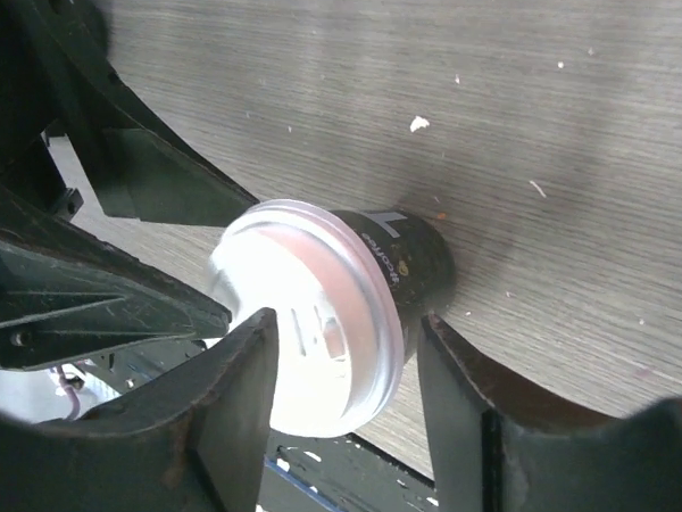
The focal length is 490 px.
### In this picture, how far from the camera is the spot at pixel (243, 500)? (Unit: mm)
Roughly 103 millimetres from the viewpoint.

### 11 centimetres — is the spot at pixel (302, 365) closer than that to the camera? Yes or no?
No

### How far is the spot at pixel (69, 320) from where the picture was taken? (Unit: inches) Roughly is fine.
About 7 inches from the camera.

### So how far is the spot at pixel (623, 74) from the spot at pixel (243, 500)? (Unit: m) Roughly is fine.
About 0.20 metres, straight-line.

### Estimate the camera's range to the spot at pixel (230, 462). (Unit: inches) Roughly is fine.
About 4 inches.

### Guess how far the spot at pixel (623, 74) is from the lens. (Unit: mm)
Looks like 185 millimetres.

